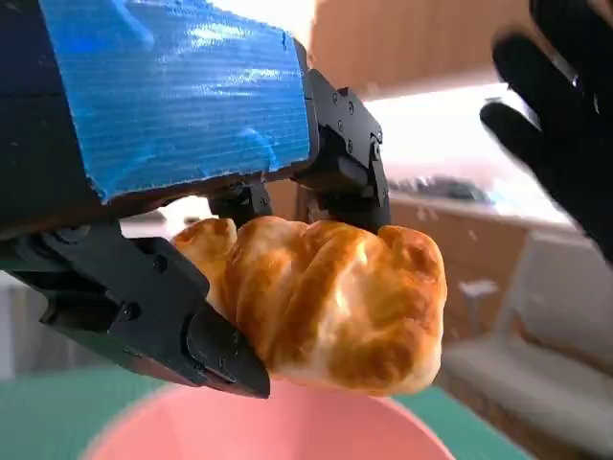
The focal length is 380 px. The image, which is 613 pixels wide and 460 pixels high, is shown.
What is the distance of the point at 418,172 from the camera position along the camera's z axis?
2.552 meters

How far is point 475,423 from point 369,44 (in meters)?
2.617

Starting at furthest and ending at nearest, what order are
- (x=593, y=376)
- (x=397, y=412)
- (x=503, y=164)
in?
(x=503, y=164) > (x=593, y=376) > (x=397, y=412)

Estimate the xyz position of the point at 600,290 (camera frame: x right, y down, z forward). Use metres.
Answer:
(0.941, 0.186, 1.186)

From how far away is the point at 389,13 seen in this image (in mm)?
2373

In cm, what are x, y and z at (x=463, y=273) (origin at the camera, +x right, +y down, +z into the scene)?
(77.6, 20.2, 184.0)

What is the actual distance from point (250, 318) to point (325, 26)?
3309 millimetres

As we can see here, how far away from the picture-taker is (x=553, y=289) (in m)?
1.295

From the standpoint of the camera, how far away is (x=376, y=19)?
2467 millimetres

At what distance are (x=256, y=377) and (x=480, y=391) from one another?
1213 millimetres

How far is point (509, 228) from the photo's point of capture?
165.9 centimetres

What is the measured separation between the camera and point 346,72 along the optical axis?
9.052ft

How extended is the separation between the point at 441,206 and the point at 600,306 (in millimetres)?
926

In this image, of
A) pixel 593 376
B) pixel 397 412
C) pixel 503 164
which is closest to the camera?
pixel 397 412

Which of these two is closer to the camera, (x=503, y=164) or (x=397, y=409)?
(x=397, y=409)

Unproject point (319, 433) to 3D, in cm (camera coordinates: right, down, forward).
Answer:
(1.0, 14.8, 27.4)

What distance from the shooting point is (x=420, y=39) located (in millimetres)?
2180

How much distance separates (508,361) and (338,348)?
130.4cm

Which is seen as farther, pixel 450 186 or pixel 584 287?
pixel 450 186

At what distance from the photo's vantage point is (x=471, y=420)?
1.328ft

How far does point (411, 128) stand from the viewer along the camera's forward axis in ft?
8.586

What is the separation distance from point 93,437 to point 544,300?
1431mm
